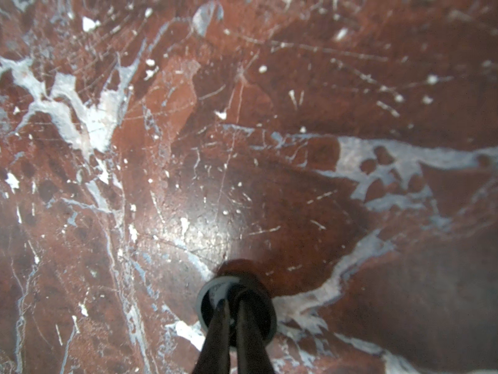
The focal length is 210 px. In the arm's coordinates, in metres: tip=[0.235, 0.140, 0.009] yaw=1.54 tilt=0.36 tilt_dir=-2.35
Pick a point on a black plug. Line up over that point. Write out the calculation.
Black plug: pixel (207, 301)
Going straight down, the gripper lands at: (232, 308)
Offset right in the image ≈ -0.013 m
Offset up in the image ≈ -0.001 m
Image right, in the arm's axes = (cos(yaw), sin(yaw)) = (cos(1.54), sin(1.54)) = (0.031, 1.000)
Image up, in the arm's axes = (-sin(yaw), cos(yaw)) = (-1.000, 0.031)
Move = offset right * image right + offset up * image up = -0.013 * (0.031, 1.000) + (-0.001) * (-1.000, 0.031) = (0.001, -0.013) m
Target = tip + move = (0.235, 0.140) + (0.001, -0.013) = (0.236, 0.127) m
Distance to move = sqrt(0.001^2 + (-0.013)^2) = 0.013 m
Lined up before the move (within 0.02 m)? 0.013 < 0.02, so yes
